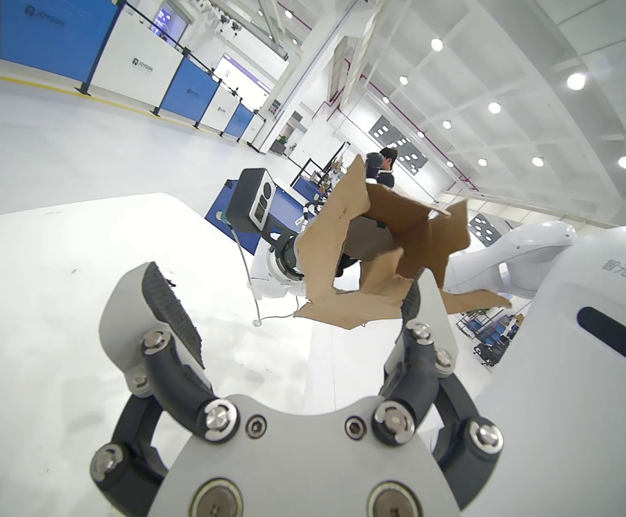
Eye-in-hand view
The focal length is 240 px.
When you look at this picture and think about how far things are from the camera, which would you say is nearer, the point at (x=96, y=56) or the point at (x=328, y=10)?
point at (x=96, y=56)
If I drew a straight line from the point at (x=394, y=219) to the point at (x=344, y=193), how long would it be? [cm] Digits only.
5.1
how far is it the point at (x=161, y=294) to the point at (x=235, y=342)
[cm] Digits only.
39.6
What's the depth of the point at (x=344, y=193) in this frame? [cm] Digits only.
15.5
